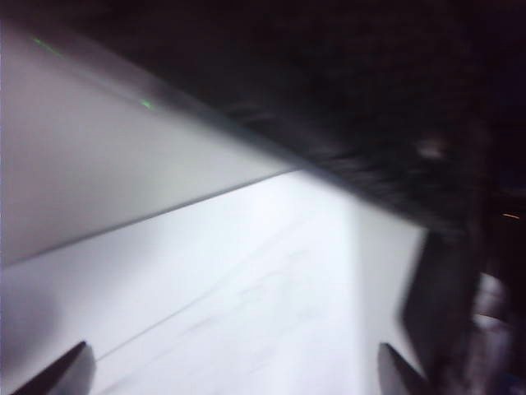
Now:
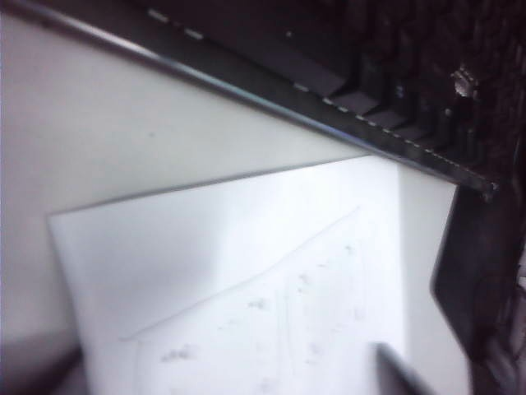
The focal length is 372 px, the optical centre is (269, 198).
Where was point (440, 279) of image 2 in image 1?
[405, 308]
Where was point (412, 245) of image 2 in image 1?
[384, 276]
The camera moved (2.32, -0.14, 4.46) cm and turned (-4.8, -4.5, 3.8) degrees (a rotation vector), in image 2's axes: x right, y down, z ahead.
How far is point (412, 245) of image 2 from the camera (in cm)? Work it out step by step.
Match in image 1: (384, 276)
Lens distortion: small
Without the rotation = (384, 276) rotated by (4.8, 4.5, -3.8) degrees = (419, 237)
Parallax in y = 237 - 245 = -8 px, too small to triangulate
Estimated depth ~ 26.9 cm
